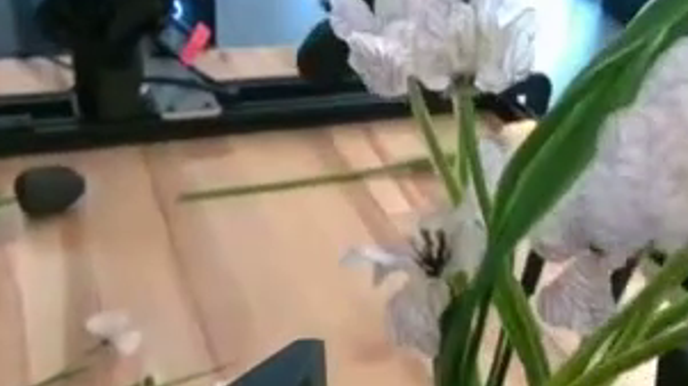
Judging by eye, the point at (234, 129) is 68.1 centimeters from the camera.
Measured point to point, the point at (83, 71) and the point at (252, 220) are 18.5 centimeters apart.
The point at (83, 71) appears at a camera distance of 62.5 centimeters.
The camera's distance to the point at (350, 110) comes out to 71.8 centimeters.
